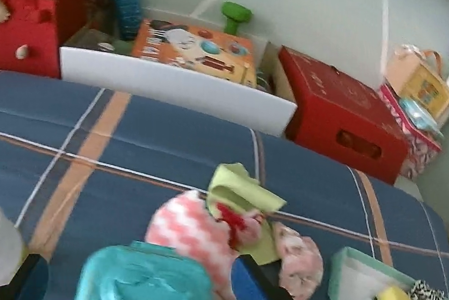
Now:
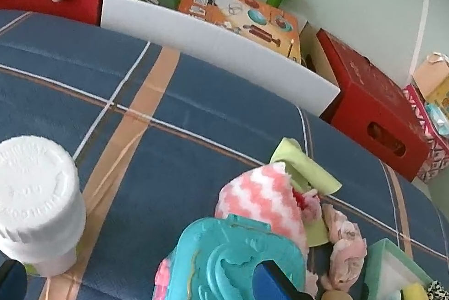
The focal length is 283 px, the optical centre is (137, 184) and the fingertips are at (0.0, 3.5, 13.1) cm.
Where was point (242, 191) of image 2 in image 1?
[161, 220]
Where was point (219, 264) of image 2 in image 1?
[112, 284]
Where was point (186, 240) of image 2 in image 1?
[88, 265]
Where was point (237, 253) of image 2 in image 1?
[131, 274]
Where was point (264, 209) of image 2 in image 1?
[180, 234]
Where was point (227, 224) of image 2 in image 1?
[127, 250]
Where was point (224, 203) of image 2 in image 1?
[149, 232]
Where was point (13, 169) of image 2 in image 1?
out of view
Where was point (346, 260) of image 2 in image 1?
[293, 275]
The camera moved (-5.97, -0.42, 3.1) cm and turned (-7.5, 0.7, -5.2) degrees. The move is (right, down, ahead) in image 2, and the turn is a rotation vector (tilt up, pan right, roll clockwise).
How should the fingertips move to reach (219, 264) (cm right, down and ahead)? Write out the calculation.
In image 1: (112, 284)
Lens distortion: small
Corrected for the turn = (112, 284) rotated by (7.5, -0.7, 5.2) degrees = (102, 241)
Parallax in x = 102 - 219 = -117 px
Pixels from centre = 102 - 137 = -35 px
Depth = (focal length * move right - pixels from centre * move ahead) / parallax = (283 * (-5.97) - (-35) * 3.1) / (-117) = (-1689.51 - (-108.5)) / (-117) = -1581.01 / (-117) = 13.5 cm
Right of the camera: about 4.1 cm
Down from the camera: about 4.0 cm
Offset = (right, down, depth) - fingertips = (4.1, 4.0, 13.5) - (0.0, 3.5, 13.1) = (4.1, 0.5, 0.4) cm
Is that point where the fingertips would close? maybe
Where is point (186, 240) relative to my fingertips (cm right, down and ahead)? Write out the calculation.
In image 1: (88, 265)
Lens distortion: small
Corrected for the turn = (88, 265) rotated by (7.5, -0.7, 5.2) degrees = (80, 222)
Parallax in x = 80 - 186 = -106 px
Pixels from centre = 80 - 137 = -57 px
Depth = (focal length * move right - pixels from centre * move ahead) / parallax = (283 * (-5.97) - (-57) * 3.1) / (-106) = (-1689.51 - (-176.7)) / (-106) = -1512.81 / (-106) = 14.3 cm
Right of the camera = (x - centre x) * depth / focal length = (186 - 137) * 14.3 / 283 = 2.5 cm
Down from the camera = (y - centre y) * depth / focal length = (240 - 184) * 14.3 / 283 = 2.8 cm
Offset = (right, down, depth) - fingertips = (2.5, 2.8, 14.3) - (0.0, 3.5, 13.1) = (2.5, -0.7, 1.2) cm
Is that point where the fingertips would close? maybe
